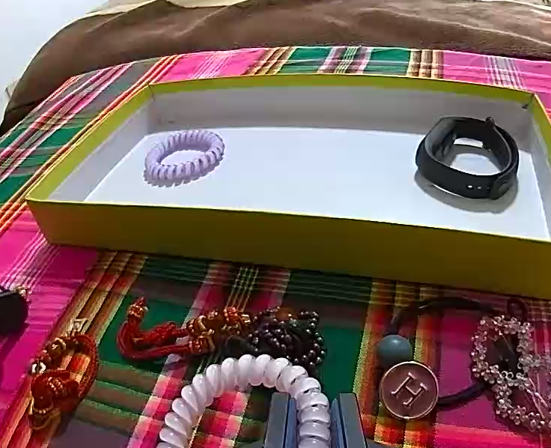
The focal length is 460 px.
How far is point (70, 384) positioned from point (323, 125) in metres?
0.221

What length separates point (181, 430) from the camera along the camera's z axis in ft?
0.403

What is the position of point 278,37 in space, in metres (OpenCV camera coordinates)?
(0.000, -0.321, 0.744)

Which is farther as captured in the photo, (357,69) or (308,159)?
(357,69)

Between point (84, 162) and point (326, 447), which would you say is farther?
point (84, 162)

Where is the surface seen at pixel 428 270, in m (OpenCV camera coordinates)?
(0.062, 0.018, 0.180)

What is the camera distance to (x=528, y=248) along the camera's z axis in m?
0.156

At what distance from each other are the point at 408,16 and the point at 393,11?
1.39 inches

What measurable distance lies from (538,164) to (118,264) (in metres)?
0.239

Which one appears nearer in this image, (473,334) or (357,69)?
(473,334)

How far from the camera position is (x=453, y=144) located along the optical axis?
0.268 m

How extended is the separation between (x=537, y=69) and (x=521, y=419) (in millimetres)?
352

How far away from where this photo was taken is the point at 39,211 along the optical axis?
234mm

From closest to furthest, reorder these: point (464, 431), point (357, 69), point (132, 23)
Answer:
point (464, 431) → point (357, 69) → point (132, 23)

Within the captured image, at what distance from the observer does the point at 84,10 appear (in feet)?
5.948

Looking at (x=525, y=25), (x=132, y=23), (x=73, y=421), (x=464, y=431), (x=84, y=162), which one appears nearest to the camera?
(x=464, y=431)

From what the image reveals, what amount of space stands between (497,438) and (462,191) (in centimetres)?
13.1

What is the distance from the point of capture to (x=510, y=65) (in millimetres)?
373

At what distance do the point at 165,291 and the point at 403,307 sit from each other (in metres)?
0.107

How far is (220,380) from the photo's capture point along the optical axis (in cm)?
13.2

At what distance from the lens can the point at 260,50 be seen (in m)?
0.460

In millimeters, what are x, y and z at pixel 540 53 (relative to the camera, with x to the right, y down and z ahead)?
(404, -284, 602)

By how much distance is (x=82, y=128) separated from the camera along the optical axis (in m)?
0.387
